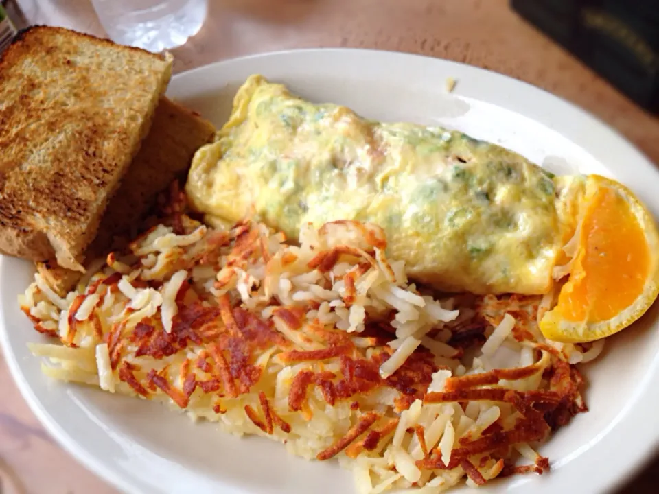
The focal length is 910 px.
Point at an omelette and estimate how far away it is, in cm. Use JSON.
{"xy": [389, 188], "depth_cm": 39.0}
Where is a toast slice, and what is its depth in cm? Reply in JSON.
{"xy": [141, 185], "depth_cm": 43.8}
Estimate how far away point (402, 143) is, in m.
0.40
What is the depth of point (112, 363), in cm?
38.4
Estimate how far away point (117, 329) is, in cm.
39.0
